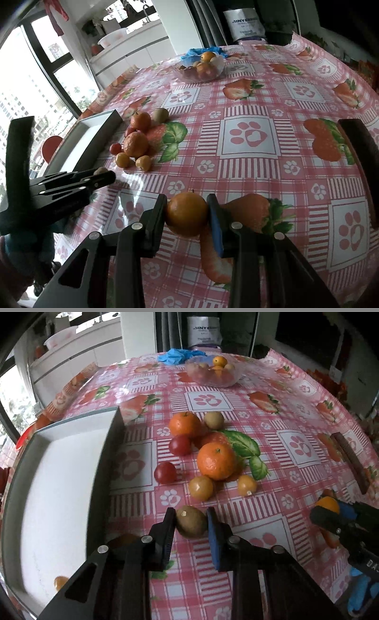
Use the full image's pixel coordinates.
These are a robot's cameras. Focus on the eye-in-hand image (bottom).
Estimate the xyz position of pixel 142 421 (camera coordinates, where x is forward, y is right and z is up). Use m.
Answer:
(0.203, -0.074, 0.080)

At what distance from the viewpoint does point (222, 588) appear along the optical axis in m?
0.097

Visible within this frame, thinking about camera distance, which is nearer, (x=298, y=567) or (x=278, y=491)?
(x=298, y=567)

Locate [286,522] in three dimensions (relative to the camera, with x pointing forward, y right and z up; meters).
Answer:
(0.128, 0.103, -0.052)

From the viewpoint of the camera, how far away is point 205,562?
111 millimetres

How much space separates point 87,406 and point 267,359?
735mm

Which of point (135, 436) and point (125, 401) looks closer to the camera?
point (135, 436)

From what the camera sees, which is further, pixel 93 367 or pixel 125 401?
pixel 93 367

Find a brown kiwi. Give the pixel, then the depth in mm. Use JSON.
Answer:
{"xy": [191, 522], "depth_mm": 105}

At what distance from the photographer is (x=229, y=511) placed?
136 millimetres

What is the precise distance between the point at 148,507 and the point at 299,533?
16.7 centimetres

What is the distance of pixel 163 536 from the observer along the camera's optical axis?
0.273 feet

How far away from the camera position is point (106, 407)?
232 mm

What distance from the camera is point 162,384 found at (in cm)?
27.2

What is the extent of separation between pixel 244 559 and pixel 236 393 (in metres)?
0.296

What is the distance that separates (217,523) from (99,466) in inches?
4.55

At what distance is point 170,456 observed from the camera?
16.8 centimetres

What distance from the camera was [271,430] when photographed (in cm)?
20.2
